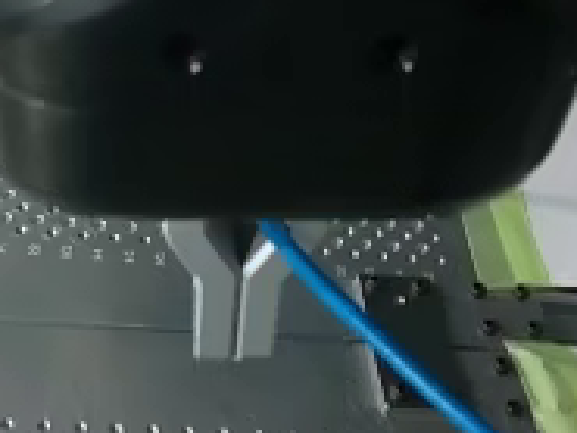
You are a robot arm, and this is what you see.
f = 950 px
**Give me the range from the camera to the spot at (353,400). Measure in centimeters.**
56.1cm

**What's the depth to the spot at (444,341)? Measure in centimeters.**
60.6cm

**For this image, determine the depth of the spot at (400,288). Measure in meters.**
0.623m

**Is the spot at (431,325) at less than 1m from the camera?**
Yep

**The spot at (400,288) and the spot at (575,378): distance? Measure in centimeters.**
11.9cm

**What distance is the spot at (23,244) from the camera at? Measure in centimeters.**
57.7cm

